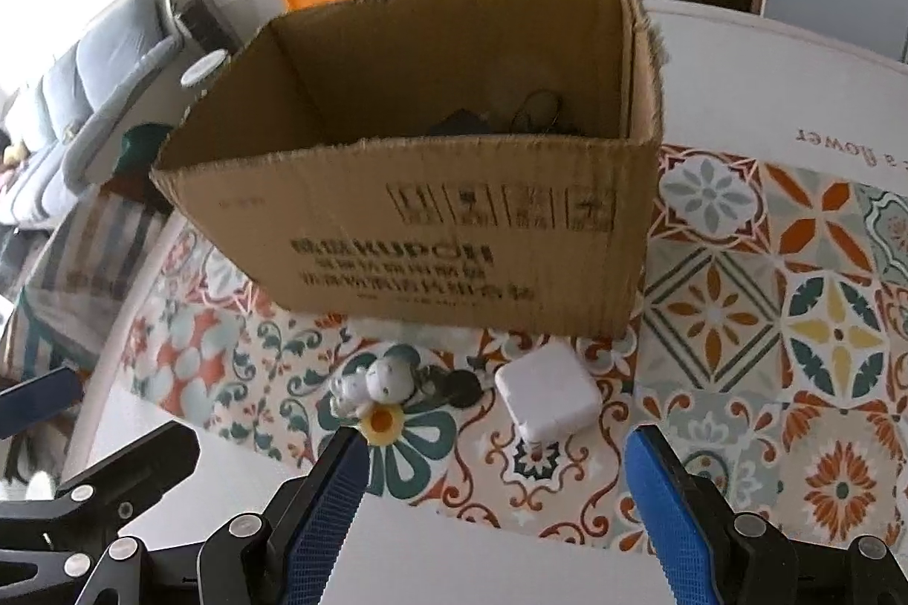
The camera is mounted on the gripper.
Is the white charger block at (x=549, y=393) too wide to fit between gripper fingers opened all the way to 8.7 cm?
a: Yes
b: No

b

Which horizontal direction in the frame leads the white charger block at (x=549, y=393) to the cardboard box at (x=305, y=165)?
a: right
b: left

b

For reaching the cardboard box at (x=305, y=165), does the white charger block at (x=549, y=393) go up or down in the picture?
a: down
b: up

b

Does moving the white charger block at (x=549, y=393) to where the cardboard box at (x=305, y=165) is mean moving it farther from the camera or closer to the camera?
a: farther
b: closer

b

